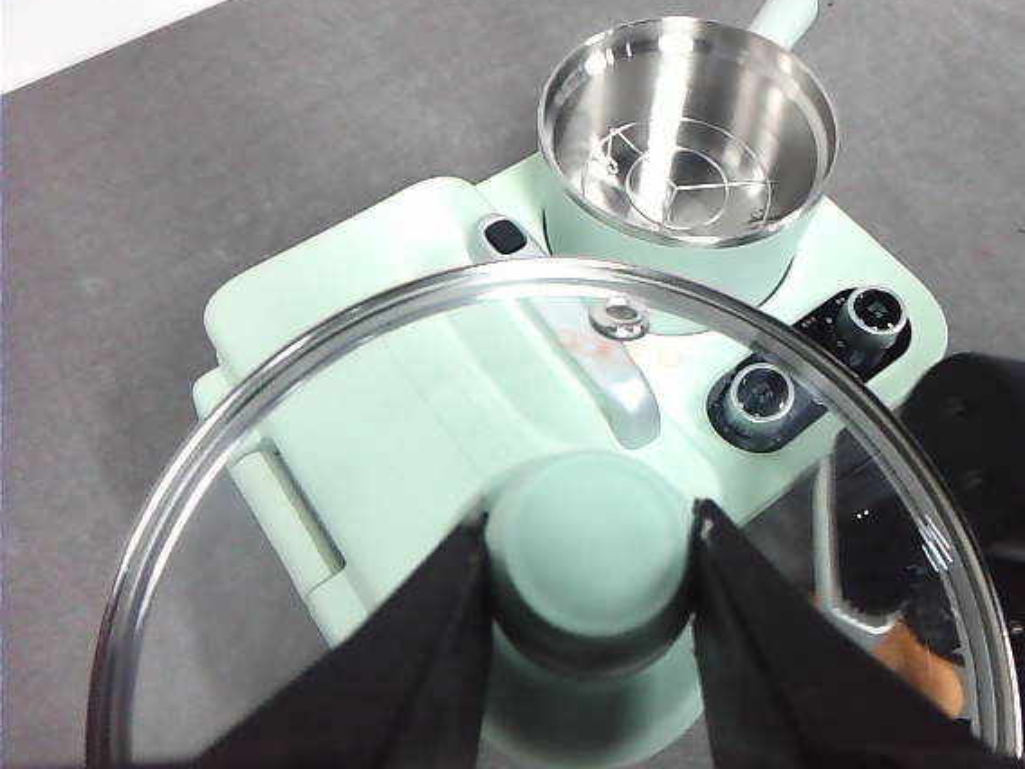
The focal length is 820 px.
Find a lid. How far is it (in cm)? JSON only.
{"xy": [361, 443], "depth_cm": 39.1}
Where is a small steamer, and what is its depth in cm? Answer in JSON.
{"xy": [686, 148], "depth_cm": 48.4}
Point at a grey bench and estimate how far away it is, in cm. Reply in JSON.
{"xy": [217, 156], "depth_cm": 58.1}
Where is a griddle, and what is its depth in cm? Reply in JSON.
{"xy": [388, 374], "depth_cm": 40.9}
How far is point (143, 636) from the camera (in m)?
0.142
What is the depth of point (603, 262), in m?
0.181
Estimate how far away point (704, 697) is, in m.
0.111
